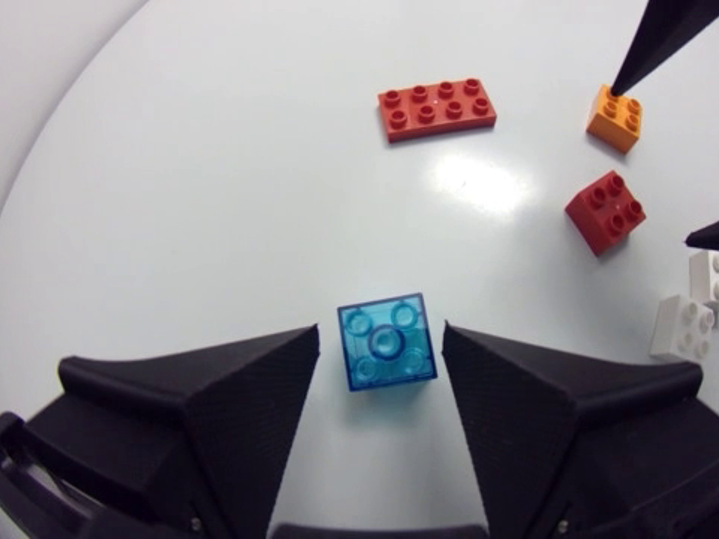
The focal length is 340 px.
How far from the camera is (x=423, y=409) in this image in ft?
0.469

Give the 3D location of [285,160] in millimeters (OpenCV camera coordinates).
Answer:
(-44, -62, 187)

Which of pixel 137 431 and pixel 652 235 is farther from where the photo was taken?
pixel 652 235

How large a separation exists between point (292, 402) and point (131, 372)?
0.050 metres

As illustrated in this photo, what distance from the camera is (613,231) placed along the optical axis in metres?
0.126

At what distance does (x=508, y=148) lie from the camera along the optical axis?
0.548 ft

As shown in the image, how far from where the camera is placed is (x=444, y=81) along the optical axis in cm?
16.9

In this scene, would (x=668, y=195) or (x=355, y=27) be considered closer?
(x=668, y=195)

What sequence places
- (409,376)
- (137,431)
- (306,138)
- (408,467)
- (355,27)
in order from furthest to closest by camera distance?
(355,27)
(306,138)
(408,467)
(409,376)
(137,431)

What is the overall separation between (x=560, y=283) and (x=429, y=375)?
0.283 ft

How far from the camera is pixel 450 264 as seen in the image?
157 mm

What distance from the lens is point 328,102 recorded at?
194mm

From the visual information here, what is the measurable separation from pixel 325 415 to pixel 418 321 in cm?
7.1

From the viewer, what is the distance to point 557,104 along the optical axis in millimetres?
169

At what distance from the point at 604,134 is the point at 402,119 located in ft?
0.411

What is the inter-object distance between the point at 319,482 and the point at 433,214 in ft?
0.474

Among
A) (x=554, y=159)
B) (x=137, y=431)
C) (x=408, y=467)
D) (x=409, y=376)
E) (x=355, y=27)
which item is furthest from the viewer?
(x=355, y=27)

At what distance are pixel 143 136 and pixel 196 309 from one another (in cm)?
16.1

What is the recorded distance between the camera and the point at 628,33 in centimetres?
17.6

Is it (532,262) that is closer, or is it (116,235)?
(532,262)

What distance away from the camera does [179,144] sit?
20.9 cm

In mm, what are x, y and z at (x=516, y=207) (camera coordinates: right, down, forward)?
(80, -31, 158)

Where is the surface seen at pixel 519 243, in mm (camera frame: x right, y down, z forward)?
(78, -12, 154)
